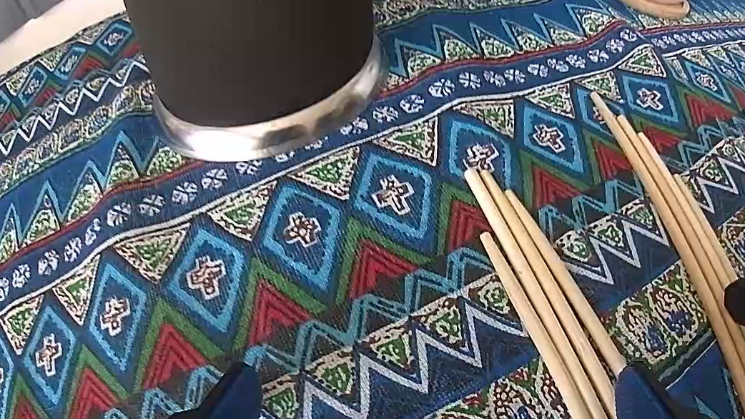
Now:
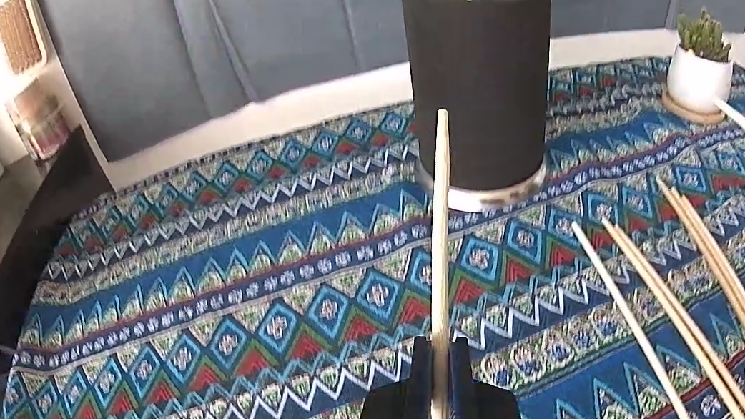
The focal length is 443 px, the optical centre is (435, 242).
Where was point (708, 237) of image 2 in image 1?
[691, 215]
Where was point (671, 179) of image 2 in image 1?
[615, 96]
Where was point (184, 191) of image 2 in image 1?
out of view
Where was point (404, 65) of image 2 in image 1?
out of view
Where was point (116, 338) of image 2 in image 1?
out of view
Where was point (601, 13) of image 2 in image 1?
out of view
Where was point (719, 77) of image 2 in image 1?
out of view
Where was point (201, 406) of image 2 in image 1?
out of view
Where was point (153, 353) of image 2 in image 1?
out of view
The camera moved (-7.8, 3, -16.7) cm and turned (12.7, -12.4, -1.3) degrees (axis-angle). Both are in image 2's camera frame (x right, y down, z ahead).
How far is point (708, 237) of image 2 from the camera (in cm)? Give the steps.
Match in image 1: (691, 215)
Lens distortion: too large to triangulate
Depth by eye ≈ 29.8 cm
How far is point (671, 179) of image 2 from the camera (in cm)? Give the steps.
Match in image 1: (615, 96)
Lens distortion: too large to triangulate
Depth by eye ≈ 35.7 cm
